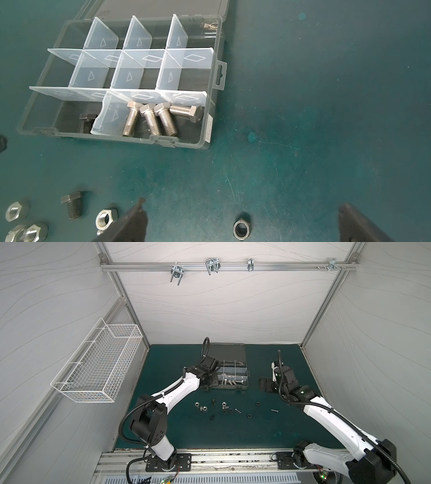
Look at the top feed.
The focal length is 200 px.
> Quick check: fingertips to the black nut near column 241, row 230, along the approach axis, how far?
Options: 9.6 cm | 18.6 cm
9.6 cm
